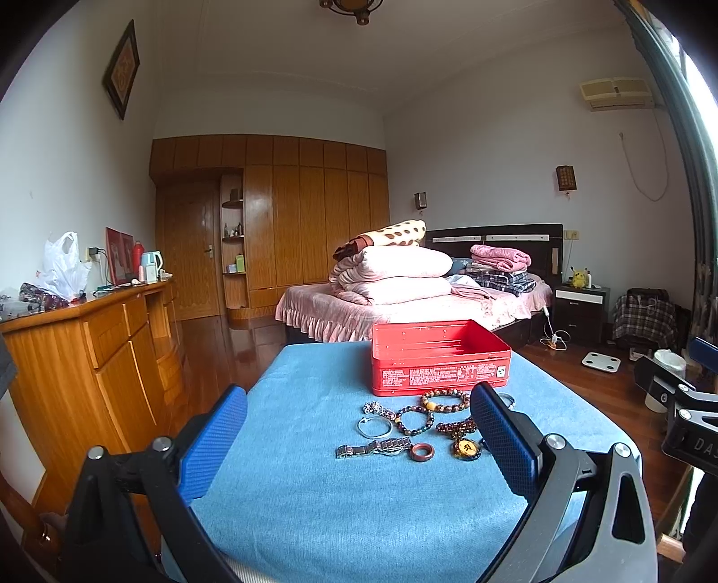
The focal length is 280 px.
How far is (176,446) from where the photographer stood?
6.3 cm

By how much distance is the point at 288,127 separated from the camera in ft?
10.833

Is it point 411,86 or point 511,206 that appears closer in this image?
point 511,206

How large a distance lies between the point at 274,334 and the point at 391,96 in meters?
4.003

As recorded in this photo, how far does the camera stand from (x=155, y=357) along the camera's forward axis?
1249 millimetres

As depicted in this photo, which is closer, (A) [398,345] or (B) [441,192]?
(A) [398,345]

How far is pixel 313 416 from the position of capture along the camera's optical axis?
15.44 inches

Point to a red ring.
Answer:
[422, 452]

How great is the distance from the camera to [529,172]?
87.80 inches

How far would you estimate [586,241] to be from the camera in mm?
1853

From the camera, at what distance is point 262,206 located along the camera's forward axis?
10.989ft

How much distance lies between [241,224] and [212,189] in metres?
0.797

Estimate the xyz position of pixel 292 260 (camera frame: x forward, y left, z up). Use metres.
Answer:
(3.660, 0.910, 0.617)

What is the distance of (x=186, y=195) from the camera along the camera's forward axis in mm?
3208

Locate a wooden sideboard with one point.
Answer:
(89,359)

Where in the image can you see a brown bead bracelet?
(444, 400)

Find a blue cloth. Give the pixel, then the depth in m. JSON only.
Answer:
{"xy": [313, 485], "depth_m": 0.249}

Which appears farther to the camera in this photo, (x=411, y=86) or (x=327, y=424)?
(x=411, y=86)

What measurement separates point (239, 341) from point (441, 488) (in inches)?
106.91

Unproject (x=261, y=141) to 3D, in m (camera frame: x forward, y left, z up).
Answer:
(3.165, 1.357, 2.285)

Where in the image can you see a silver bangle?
(375, 427)

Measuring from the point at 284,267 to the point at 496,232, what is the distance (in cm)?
269.4

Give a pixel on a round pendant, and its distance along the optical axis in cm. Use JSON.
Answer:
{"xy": [467, 449], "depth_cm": 28.1}
